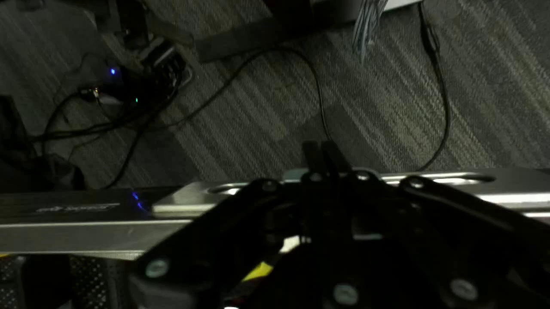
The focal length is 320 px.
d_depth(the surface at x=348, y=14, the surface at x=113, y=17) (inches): 22.8
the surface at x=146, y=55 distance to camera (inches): 32.8
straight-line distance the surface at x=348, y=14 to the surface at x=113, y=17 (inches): 28.1
